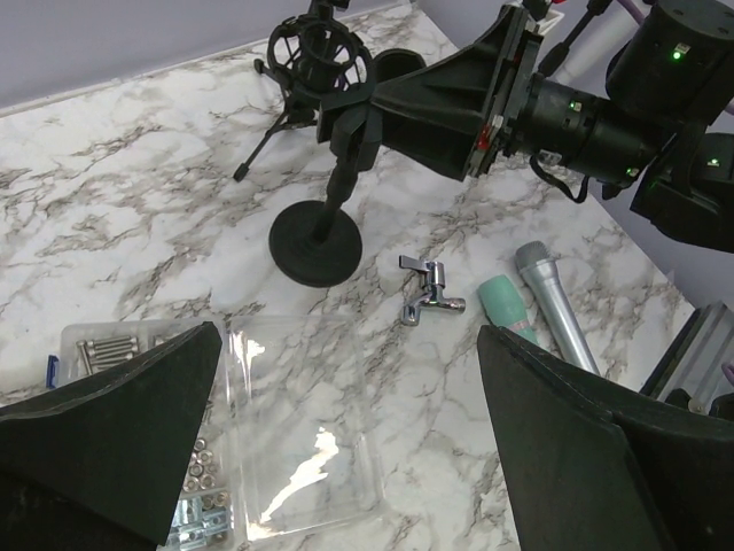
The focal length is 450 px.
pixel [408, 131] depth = 36.1 centimetres
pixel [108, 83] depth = 53.2 centimetres
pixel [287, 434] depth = 43.7 centimetres
